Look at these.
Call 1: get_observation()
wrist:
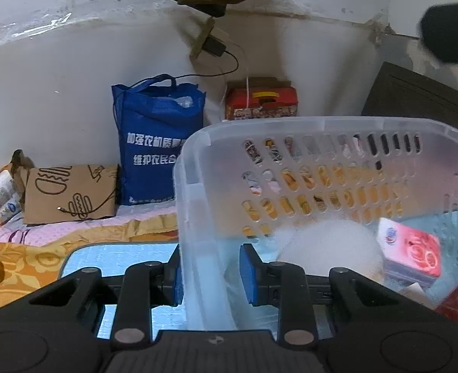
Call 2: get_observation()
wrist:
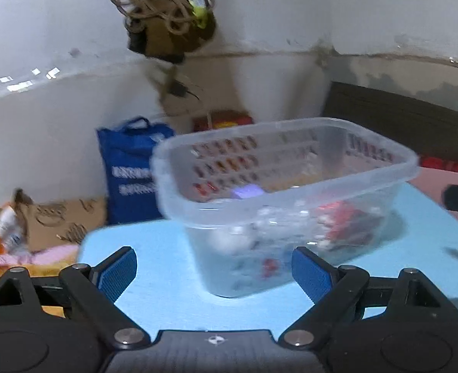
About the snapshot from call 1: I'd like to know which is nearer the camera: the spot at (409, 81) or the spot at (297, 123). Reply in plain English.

Should be the spot at (297, 123).

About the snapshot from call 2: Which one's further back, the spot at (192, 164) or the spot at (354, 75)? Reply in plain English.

Probably the spot at (354, 75).

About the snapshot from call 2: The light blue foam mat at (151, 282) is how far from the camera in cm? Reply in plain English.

It's 30.4 centimetres away.

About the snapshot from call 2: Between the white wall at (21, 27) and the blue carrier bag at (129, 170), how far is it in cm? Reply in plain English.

That's roughly 62.2 centimetres.

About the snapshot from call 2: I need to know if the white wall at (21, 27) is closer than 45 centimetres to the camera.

nope

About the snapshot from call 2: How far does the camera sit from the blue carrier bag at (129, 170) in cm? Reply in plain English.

I'd say 86.3 centimetres.

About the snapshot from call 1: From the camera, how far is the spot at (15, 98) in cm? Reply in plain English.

That's 62.7 centimetres.

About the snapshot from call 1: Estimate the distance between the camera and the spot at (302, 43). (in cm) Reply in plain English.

About 90.1 centimetres from the camera.

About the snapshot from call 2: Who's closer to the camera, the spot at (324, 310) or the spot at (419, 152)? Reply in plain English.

Closer: the spot at (324, 310)

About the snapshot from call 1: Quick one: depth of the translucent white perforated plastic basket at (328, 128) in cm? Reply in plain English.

I'd estimate 20.4 centimetres.

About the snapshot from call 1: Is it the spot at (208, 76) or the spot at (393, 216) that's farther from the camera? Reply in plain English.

The spot at (208, 76) is farther.

